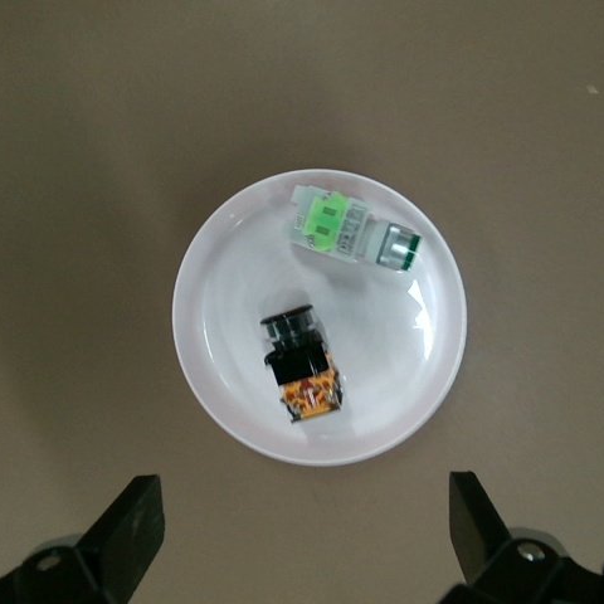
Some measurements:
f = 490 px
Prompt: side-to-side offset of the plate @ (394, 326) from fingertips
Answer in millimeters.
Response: 49 millimeters right.

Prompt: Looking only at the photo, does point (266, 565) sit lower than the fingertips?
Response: Yes.

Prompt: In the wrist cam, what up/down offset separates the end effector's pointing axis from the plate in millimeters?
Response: 28 millimeters up.

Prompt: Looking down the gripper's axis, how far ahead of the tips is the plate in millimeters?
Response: Roughly 153 millimeters.

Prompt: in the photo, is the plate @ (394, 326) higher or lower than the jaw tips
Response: Higher.

